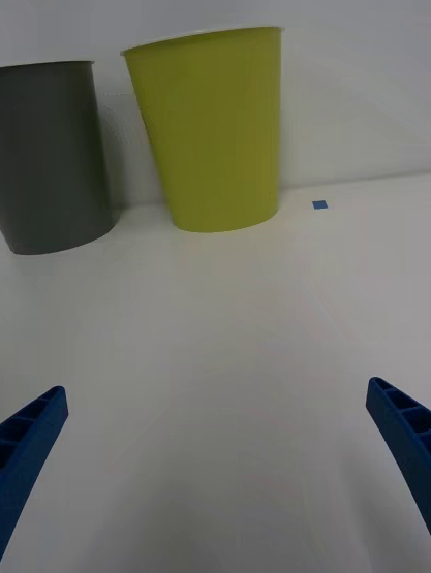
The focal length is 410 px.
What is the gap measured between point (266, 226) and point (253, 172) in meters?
0.071

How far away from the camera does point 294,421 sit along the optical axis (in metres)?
0.237

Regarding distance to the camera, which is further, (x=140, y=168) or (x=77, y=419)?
(x=140, y=168)

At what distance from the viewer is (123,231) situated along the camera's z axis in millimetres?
593

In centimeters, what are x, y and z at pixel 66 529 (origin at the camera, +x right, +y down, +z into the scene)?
(-7.2, 11.8, 19.8)

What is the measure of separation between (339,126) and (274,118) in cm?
17.6

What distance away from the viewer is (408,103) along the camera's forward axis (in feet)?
1.985

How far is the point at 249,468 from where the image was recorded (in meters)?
0.214

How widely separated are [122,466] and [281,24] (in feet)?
1.958

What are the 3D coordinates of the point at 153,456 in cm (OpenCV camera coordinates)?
(-3.5, 9.6, 22.9)

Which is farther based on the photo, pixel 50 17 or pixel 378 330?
pixel 50 17

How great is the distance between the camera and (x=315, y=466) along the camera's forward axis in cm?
20.9

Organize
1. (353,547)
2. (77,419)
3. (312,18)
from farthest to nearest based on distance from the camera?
(312,18)
(77,419)
(353,547)

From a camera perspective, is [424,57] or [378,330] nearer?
[378,330]

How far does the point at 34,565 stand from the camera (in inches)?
7.26

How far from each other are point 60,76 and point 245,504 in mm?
484

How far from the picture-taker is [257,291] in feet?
1.245

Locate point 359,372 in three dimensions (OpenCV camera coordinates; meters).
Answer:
(0.094, 0.056, 0.265)

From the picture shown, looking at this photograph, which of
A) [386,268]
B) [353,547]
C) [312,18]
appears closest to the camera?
[353,547]

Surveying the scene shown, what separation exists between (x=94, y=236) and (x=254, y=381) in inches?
15.19

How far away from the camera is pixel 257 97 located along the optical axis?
0.464 metres

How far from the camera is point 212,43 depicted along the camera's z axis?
1.356ft

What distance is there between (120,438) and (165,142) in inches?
14.38
